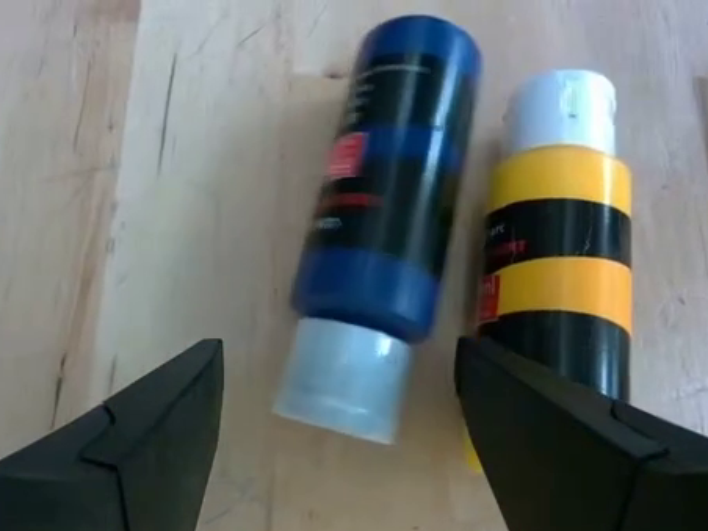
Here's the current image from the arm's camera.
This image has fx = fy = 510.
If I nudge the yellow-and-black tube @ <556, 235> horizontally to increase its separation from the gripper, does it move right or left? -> right
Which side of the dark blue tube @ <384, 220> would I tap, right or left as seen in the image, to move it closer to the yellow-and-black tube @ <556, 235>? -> left
